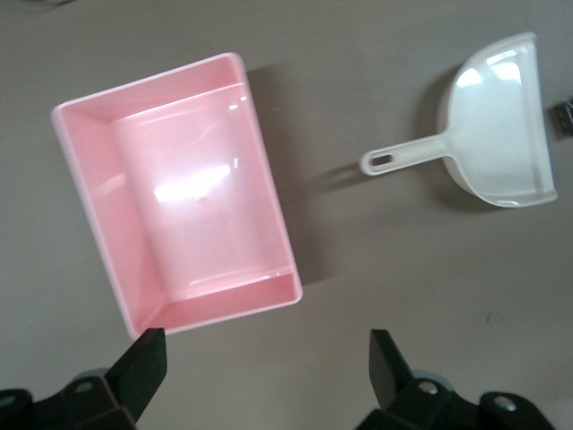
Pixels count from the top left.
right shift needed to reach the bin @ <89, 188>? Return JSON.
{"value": false}
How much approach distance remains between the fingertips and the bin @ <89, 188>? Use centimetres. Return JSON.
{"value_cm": 30}
